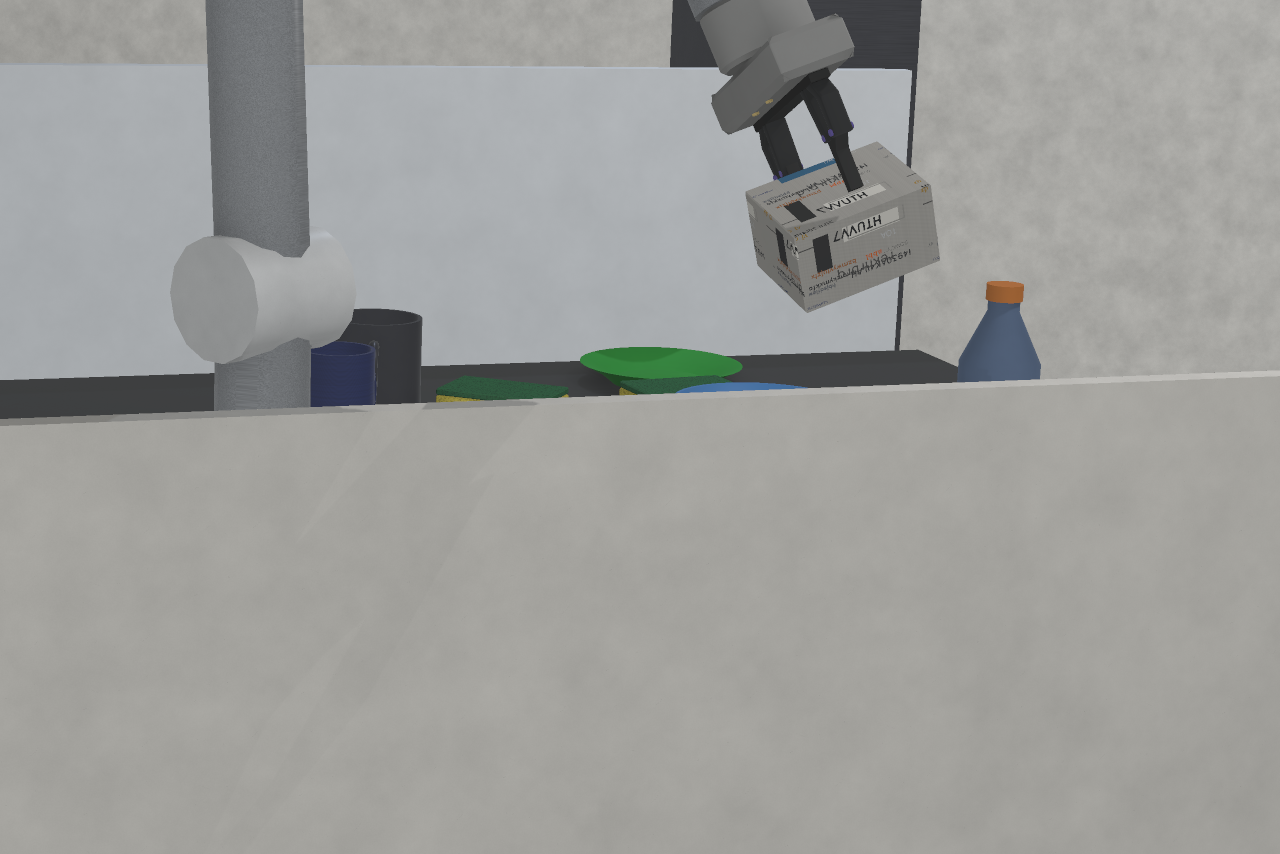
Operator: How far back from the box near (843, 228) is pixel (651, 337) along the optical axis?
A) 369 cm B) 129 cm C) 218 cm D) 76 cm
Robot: B) 129 cm
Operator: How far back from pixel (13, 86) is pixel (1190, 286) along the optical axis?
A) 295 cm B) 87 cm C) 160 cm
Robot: A) 295 cm
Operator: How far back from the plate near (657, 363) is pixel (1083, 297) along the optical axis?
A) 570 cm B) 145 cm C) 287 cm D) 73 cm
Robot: C) 287 cm
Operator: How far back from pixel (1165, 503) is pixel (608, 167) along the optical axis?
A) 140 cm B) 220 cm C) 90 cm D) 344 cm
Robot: C) 90 cm
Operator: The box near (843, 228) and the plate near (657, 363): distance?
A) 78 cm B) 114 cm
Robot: B) 114 cm
